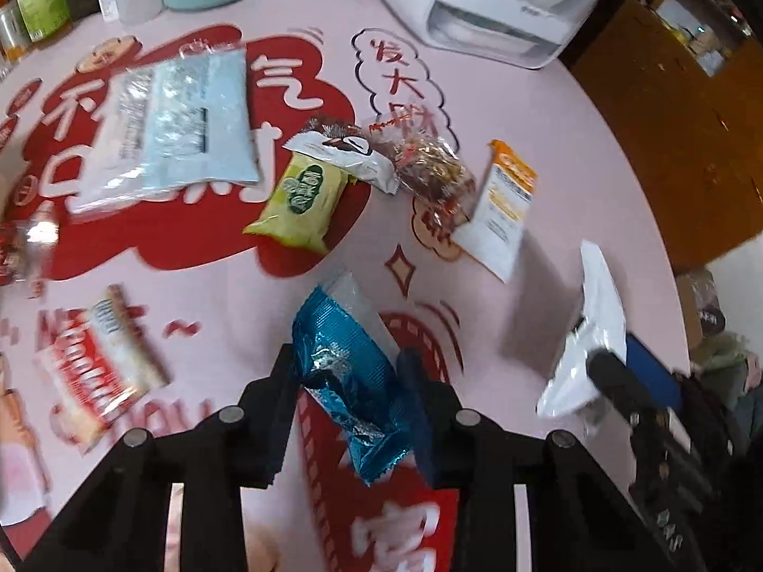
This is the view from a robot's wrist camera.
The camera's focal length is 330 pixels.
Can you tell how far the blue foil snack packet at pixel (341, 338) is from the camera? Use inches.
Close to 4.5 inches.
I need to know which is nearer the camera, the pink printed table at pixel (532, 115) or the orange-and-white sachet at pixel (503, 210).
Pretty sure it's the orange-and-white sachet.
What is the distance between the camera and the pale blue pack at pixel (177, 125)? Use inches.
It's 7.3 inches away.
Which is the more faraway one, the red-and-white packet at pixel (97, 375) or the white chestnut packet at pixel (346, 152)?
Probably the white chestnut packet.
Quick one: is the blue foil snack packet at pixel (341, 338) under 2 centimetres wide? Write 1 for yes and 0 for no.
0
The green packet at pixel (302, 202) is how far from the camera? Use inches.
That's 7.5 inches.
